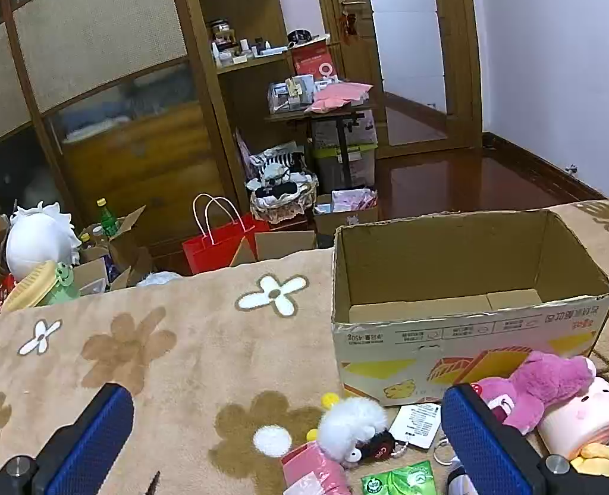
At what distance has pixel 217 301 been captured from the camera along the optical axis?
0.48 m

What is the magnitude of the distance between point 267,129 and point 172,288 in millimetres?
1168

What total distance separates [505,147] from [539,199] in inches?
21.23

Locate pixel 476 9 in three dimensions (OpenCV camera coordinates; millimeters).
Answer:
(1030, -1439, 1676)

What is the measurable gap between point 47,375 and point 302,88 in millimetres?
1213

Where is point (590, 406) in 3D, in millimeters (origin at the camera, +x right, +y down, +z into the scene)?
(224, 115, 199)

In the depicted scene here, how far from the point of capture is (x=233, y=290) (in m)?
0.50

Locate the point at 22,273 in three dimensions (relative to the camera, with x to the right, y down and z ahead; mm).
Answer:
(-769, 54, 788)

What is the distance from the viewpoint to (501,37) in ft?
5.32

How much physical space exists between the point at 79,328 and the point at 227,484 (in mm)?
361

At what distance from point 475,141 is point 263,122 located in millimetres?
1395

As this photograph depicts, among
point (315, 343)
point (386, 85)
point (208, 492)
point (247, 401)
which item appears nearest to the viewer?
point (208, 492)

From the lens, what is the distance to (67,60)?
1.02 metres

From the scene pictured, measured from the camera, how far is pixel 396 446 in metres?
0.27

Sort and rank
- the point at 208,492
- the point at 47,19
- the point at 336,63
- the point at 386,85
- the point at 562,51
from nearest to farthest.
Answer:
the point at 208,492, the point at 47,19, the point at 562,51, the point at 336,63, the point at 386,85

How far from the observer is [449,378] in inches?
10.81

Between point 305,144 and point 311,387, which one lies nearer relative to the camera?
point 311,387

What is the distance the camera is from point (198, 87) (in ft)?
3.92

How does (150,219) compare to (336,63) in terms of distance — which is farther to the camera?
(336,63)

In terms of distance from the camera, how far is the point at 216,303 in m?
0.48

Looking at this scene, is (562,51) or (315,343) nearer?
(315,343)

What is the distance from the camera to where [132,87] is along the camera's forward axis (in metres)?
1.24

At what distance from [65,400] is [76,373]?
45mm
